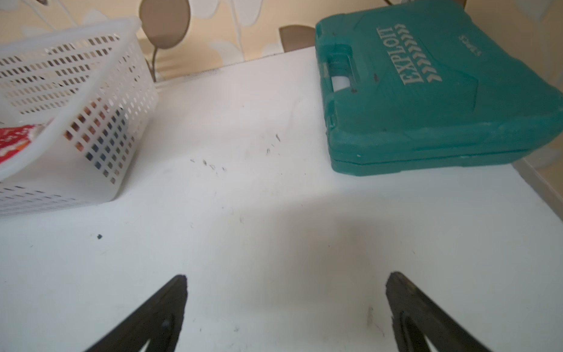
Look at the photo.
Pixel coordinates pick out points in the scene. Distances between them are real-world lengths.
How far does pixel (235, 171) sit from pixel (233, 168)?
-> 0.6 cm
pixel (276, 318) further than 7 cm from cam
A. Yes
B. No
-> A.
Pixel (340, 200) — depth?
A. 20.3 cm
B. 38.0 cm
-> A.
